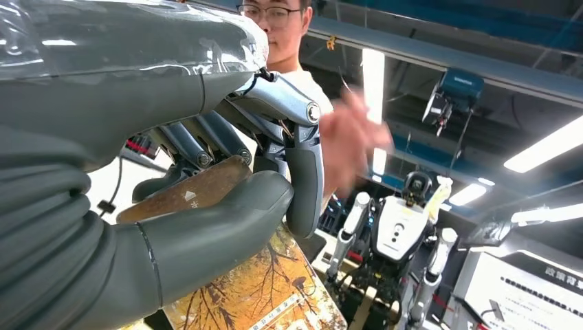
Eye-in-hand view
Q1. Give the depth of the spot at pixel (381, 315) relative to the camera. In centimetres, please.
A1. 186.4

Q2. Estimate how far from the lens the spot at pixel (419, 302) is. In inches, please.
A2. 71.0

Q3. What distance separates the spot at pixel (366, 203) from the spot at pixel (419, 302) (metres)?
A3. 0.684

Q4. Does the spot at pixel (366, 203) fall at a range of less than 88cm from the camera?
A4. no

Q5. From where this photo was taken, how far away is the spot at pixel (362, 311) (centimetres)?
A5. 190.9

